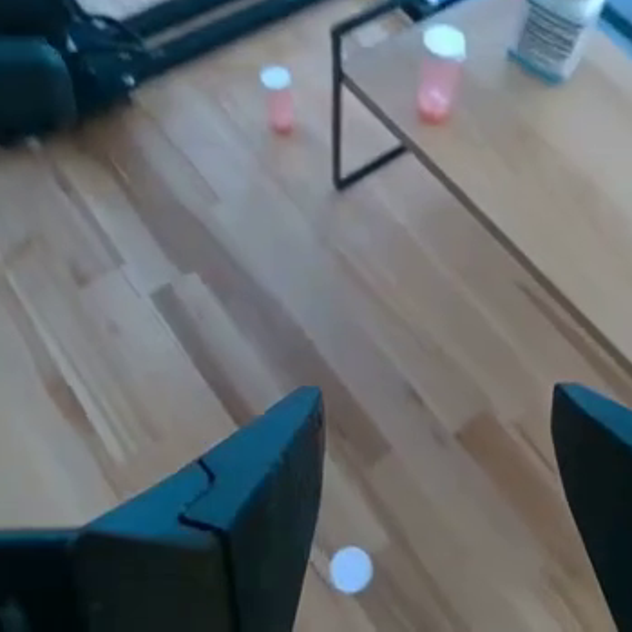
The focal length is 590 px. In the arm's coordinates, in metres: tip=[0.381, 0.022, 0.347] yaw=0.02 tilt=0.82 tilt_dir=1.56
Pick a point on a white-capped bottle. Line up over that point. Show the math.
White-capped bottle: pixel (564, 26)
Where the gripper would land: (395, 551)
Offset right in the picture ~ 0.110 m
Offset up in the picture ~ 0.315 m
Picture right, in the arm's axes = (cos(yaw), sin(yaw)) = (cos(0.02), sin(0.02)) = (1.000, 0.020)
Picture up, in the arm's axes = (-sin(yaw), cos(yaw)) = (-0.020, 1.000)
Move = offset right * picture right + offset up * picture up = 0.110 * (1.000, 0.020) + 0.315 * (-0.020, 1.000) = (0.104, 0.317) m
Target = tip + move = (0.381, 0.022) + (0.104, 0.317) = (0.485, 0.339) m
Distance to move = sqrt(0.104**2 + 0.317**2) = 0.334 m
Already lined up (within 0.02 m)? 0.334 >= 0.02, so no
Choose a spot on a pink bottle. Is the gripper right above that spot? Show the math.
Pink bottle: pixel (442, 62)
Where the gripper would land: (395, 551)
Offset right in the picture ~ 0.027 m
Offset up in the picture ~ 0.282 m
Picture right, in the arm's axes = (cos(yaw), sin(yaw)) = (cos(0.02), sin(0.02)) = (1.000, 0.020)
Picture up, in the arm's axes = (-sin(yaw), cos(yaw)) = (-0.020, 1.000)
Move = offset right * picture right + offset up * picture up = 0.027 * (1.000, 0.020) + 0.282 * (-0.020, 1.000) = (0.021, 0.283) m
Target = tip + move = (0.381, 0.022) + (0.021, 0.283) = (0.402, 0.305) m
Distance to move = sqrt(0.021**2 + 0.283**2) = 0.284 m
Lined up (within 0.02 m)? 0.284 >= 0.02, so no
